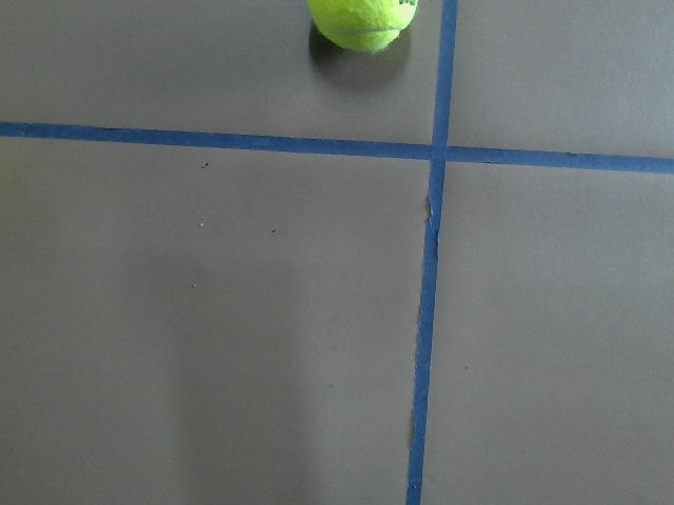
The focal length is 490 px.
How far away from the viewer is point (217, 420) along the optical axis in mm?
347

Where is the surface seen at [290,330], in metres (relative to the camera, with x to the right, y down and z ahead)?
(-0.034, 0.056, 0.342)

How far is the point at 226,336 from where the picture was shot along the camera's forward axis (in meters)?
0.34

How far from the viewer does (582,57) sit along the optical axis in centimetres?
32.7

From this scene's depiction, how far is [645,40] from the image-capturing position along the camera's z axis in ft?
1.07

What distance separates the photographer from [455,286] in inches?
13.29

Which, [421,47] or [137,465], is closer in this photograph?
[421,47]

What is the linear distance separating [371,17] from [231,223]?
16.0 cm

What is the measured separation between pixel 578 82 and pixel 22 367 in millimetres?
436

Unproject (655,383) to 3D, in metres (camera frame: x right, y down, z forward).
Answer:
(0.222, 0.093, 0.339)

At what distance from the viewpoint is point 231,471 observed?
1.144 ft

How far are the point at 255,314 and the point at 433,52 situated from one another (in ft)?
0.71

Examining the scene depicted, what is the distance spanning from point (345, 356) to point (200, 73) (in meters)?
0.22

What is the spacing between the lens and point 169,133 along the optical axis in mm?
335

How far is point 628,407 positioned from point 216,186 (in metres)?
0.33

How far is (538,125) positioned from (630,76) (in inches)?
2.73

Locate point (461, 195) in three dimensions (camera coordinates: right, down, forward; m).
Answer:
(0.085, -0.038, 0.334)

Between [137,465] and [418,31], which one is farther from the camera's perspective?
[137,465]

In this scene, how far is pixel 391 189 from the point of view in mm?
335

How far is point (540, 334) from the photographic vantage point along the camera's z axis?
13.32 inches
